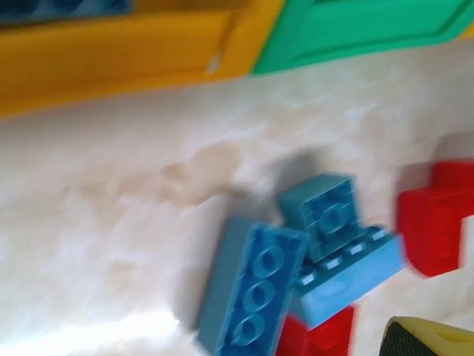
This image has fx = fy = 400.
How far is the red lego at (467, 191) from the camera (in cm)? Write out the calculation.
Real size ≈ 3.3 cm
Opposite edges: (467, 159), (467, 214)
Apparent size = 214 - 159 = 55 px
Distance from the camera = focal length · real size / apparent size = 400 · 3.3 / 55 = 24.0 cm
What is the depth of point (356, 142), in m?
0.220
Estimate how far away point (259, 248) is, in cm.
17.7
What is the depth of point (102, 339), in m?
0.175
